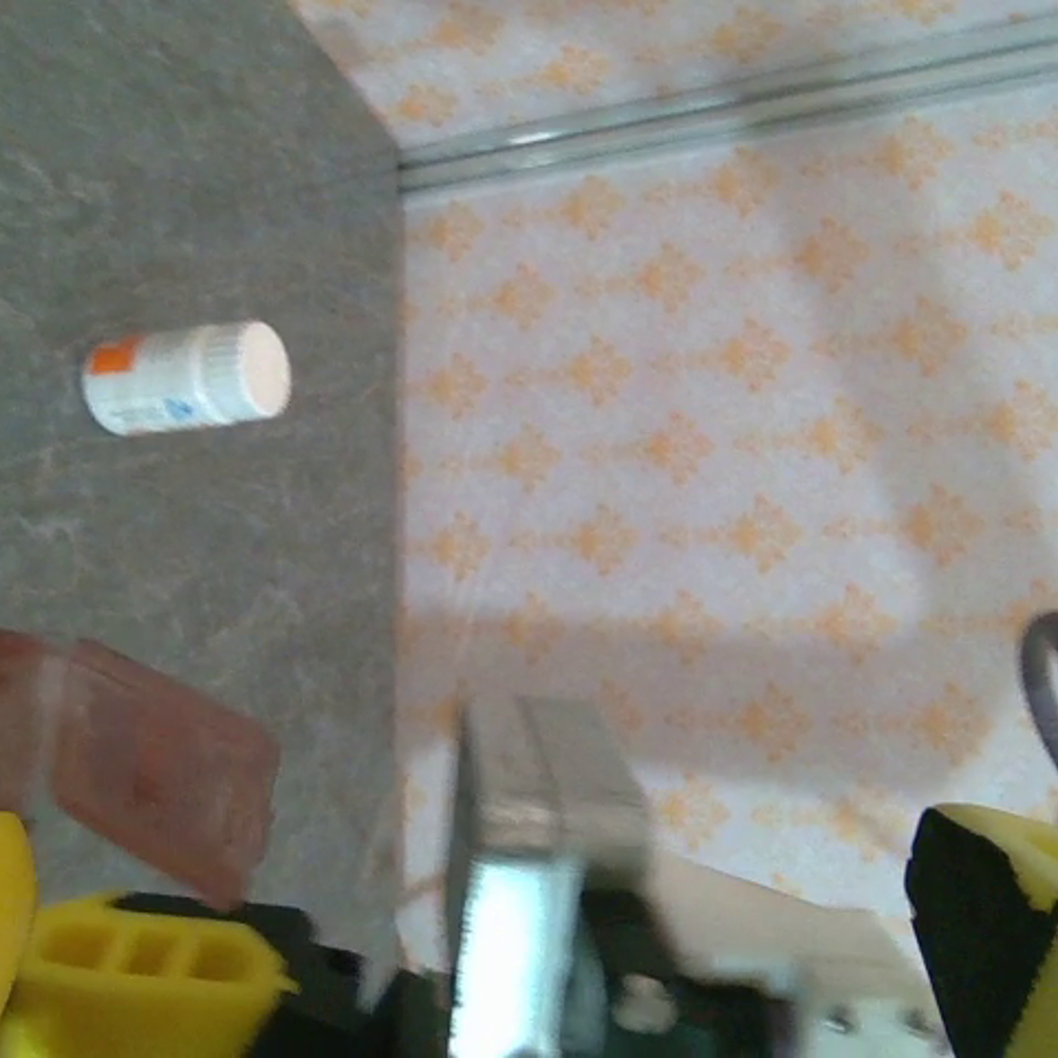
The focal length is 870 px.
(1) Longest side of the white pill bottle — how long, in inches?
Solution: 4
